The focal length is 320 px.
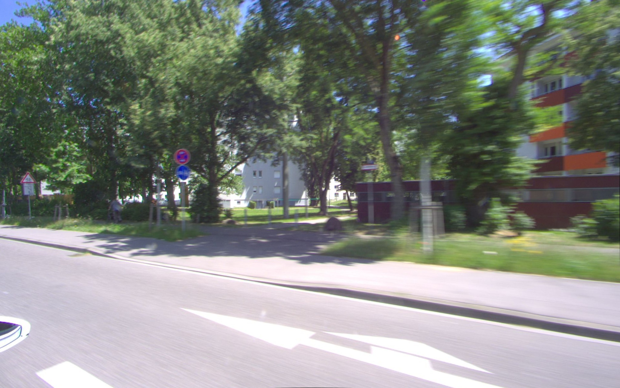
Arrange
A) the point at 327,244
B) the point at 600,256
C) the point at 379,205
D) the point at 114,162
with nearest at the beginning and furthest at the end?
the point at 600,256 → the point at 327,244 → the point at 379,205 → the point at 114,162

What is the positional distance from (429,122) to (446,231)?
5.55 metres

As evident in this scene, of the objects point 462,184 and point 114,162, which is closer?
point 462,184

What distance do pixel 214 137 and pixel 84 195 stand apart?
13.9 metres

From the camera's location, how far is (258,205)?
56243mm

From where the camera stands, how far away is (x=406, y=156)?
72.0 ft

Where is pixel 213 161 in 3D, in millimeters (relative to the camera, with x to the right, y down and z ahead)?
(-5684, -2163, 18690)

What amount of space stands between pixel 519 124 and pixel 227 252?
36.8ft

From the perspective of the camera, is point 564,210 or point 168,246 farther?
point 564,210

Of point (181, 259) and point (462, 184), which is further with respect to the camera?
point (462, 184)

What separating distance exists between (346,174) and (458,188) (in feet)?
68.4

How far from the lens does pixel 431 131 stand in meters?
7.55

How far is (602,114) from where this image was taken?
53.3ft

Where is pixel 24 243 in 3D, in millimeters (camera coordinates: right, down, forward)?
(-11094, 1610, 12276)

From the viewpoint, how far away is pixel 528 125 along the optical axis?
11.8 m

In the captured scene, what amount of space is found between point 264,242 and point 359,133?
14.4 metres

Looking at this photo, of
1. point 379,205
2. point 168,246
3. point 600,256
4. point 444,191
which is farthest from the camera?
point 379,205

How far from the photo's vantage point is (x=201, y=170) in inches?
772

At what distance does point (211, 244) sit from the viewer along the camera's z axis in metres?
10.9

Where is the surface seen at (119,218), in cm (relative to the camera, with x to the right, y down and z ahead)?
(-1213, 114, 2019)

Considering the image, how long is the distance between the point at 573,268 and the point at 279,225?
13.4 m

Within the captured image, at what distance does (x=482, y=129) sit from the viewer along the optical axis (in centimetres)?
1140

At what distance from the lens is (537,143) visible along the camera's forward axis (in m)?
28.6
